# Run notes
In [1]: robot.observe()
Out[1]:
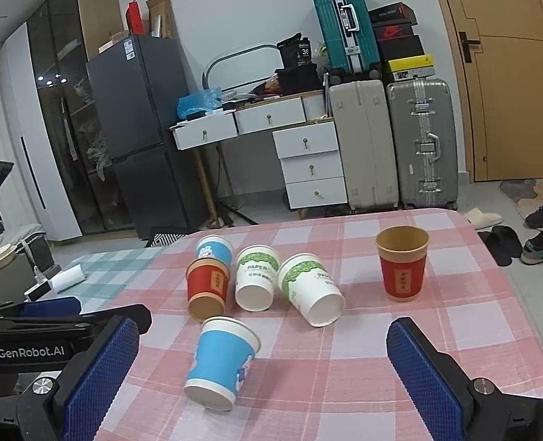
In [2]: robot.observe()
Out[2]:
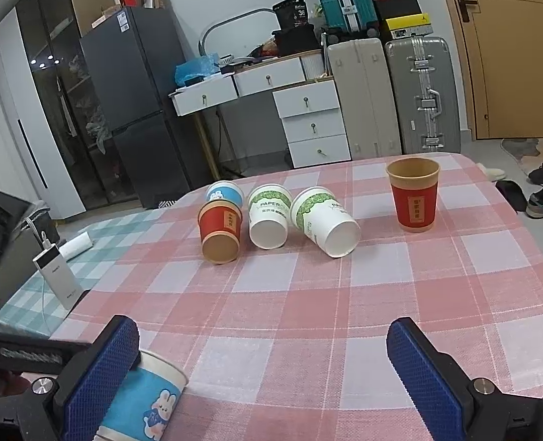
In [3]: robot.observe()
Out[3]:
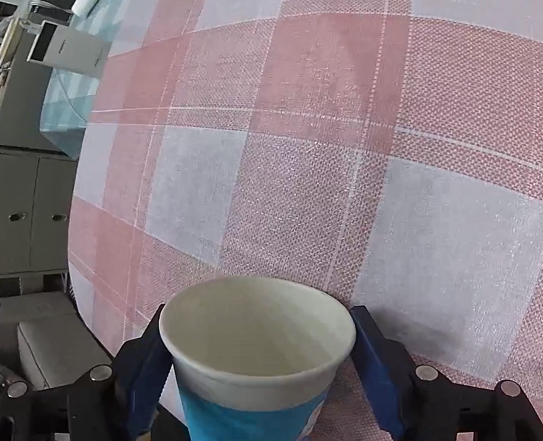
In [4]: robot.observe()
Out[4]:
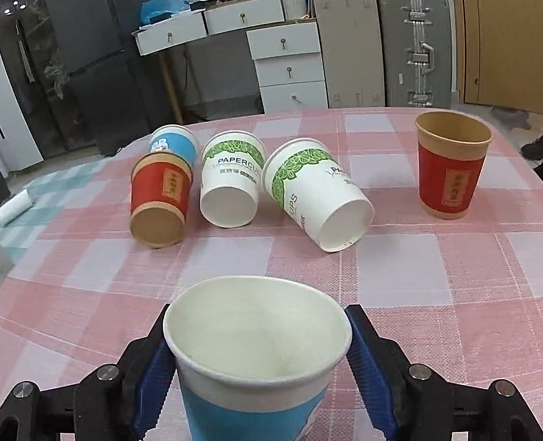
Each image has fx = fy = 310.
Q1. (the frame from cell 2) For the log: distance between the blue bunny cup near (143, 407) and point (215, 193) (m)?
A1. 0.40 metres

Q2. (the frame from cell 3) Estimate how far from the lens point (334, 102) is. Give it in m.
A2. 0.13 metres

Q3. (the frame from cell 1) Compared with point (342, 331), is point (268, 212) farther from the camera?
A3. yes

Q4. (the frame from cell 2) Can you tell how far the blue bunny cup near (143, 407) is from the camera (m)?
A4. 0.19 metres

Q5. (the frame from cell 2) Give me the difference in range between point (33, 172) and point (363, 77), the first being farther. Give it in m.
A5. 1.52 metres

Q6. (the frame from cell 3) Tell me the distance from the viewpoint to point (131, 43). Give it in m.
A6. 0.24 metres

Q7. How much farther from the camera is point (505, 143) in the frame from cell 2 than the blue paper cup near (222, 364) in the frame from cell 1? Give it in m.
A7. 1.56 metres

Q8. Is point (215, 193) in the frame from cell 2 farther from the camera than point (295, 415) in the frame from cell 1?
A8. yes

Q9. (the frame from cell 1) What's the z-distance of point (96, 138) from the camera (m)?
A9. 2.48 metres

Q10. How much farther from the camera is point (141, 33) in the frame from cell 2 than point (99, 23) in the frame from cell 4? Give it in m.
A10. 0.30 metres

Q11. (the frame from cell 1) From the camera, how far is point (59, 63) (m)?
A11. 2.25 metres

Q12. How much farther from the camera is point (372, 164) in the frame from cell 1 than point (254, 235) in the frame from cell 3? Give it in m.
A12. 1.57 metres

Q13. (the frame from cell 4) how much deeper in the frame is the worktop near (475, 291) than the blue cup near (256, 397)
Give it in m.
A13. 0.12 metres

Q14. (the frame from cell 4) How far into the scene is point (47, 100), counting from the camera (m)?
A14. 2.15 metres

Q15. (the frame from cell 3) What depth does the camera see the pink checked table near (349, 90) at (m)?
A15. 0.13 metres

